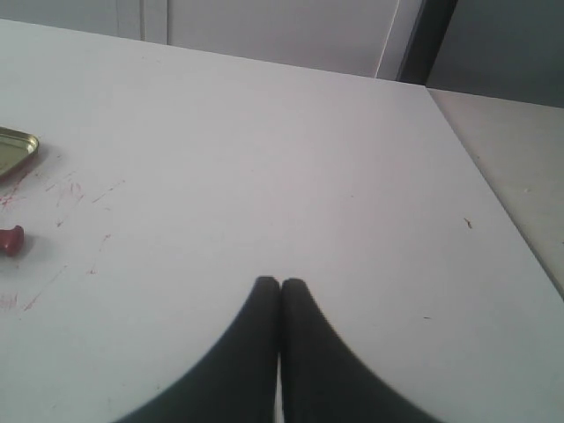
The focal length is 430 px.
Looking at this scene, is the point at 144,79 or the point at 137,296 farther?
the point at 144,79

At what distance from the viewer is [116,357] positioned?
0.851ft

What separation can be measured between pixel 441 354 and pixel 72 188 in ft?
1.045

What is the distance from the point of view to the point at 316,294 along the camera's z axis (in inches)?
12.58

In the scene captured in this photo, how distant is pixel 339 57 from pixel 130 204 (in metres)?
0.667

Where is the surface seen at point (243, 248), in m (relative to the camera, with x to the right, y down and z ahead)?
(-0.030, 0.044, 0.348)

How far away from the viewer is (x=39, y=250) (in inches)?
12.44

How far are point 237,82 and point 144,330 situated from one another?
0.409m

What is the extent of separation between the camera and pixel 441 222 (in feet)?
1.357

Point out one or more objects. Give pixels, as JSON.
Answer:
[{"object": "red stamp", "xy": [10, 239]}]

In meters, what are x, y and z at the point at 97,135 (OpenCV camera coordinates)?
(-0.187, -0.059, 0.447)

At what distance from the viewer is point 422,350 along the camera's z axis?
29.5cm

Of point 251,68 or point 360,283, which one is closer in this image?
point 360,283

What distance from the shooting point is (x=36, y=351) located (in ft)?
0.838

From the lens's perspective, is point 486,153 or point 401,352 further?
point 486,153

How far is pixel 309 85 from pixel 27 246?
0.438m

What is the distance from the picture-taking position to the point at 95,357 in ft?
0.845

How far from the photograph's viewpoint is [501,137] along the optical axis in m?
0.589
